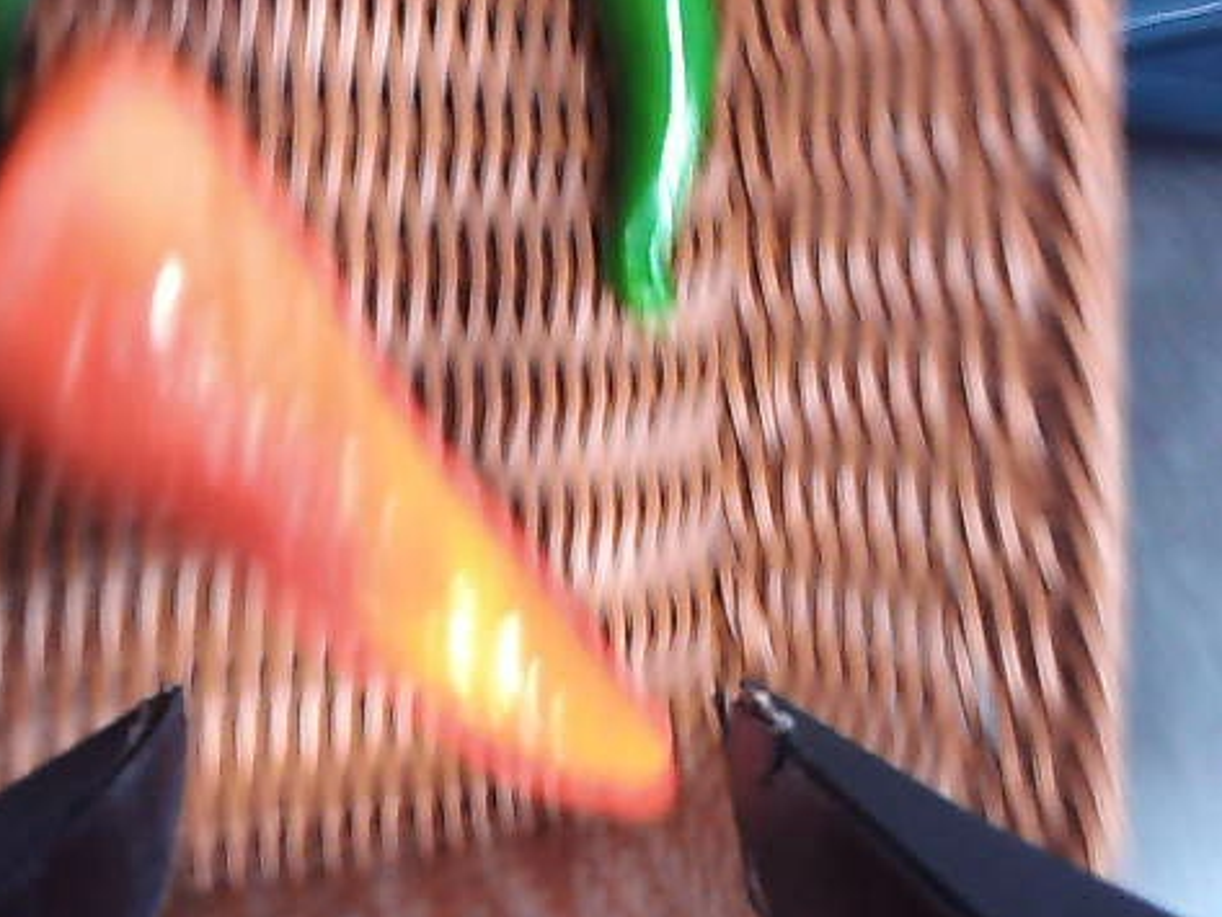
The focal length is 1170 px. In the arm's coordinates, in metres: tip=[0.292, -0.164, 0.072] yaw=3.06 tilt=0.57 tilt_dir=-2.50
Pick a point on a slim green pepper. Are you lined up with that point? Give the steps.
Slim green pepper: pixel (652, 73)
Going straight down, the gripper lands at: (460, 724)
Error right in the image ≈ 0.054 m
Error up in the image ≈ 0.096 m
Image right, in the arm's axes = (cos(yaw), sin(yaw)) = (cos(3.06), sin(3.06)) = (-0.997, 0.082)
Image up, in the arm's axes = (-sin(yaw), cos(yaw)) = (-0.082, -0.997)
Move = error right × image right + error up × image up = 0.054 × (-0.997, 0.082) + 0.096 × (-0.082, -0.997) = (-0.062, -0.091) m
Target = tip + move = (0.292, -0.164) + (-0.062, -0.091) = (0.230, -0.255) m
Length of the move = √((-0.062)² + (-0.091)²) = 0.110 m
Lined up (within 0.02 m)? 0.110 ≥ 0.02, so no
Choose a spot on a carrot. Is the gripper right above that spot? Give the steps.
Carrot: pixel (264, 450)
Going straight down, the gripper lands at: (460, 724)
Error right in the image ≈ -0.021 m
Error up in the image ≈ 0.031 m
Image right, in the arm's axes = (cos(yaw), sin(yaw)) = (cos(3.06), sin(3.06)) = (-0.997, 0.082)
Image up, in the arm's axes = (-sin(yaw), cos(yaw)) = (-0.082, -0.997)
Move = error right × image right + error up × image up = -0.021 × (-0.997, 0.082) + 0.031 × (-0.082, -0.997) = (0.018, -0.033) m
Target = tip + move = (0.292, -0.164) + (0.018, -0.033) = (0.310, -0.197) m
Length of the move = √(0.018² + (-0.033)²) = 0.038 m
Lined up (within 0.02 m)? 0.038 ≥ 0.02, so no
